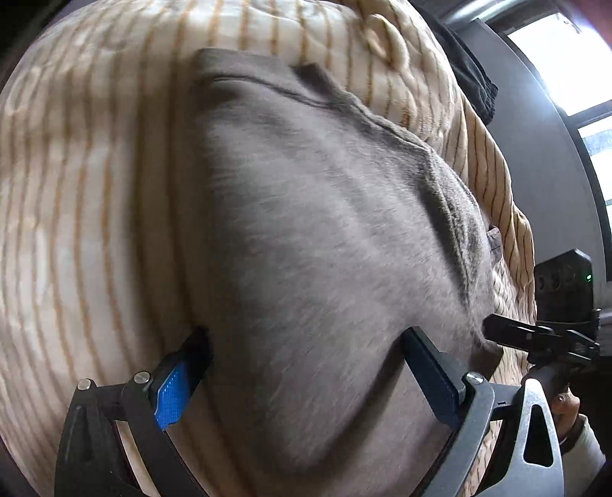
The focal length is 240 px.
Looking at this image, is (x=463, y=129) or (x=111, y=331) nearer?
(x=111, y=331)

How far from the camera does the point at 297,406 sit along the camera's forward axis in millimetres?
82

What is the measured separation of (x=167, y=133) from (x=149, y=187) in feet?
0.12

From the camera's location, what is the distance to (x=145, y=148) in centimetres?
10.1

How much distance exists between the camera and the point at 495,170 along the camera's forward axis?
235 mm

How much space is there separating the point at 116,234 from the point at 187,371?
0.08 m

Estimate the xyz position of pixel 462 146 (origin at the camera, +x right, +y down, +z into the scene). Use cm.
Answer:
(20.1, -14.3, 22.9)

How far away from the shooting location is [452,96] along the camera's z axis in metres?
0.18

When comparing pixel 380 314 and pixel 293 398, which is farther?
pixel 380 314

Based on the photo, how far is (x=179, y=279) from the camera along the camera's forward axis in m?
0.10

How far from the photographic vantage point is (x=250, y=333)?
0.09 meters

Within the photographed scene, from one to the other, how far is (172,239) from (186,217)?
0.53 inches

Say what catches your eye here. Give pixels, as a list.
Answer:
- striped blanket (77, 191)
- grey garment (325, 237)

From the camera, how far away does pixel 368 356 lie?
0.337ft

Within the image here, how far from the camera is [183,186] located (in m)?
0.10

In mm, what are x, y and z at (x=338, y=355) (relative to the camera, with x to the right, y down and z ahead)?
(14, 42, 95)

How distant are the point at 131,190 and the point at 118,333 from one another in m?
0.07
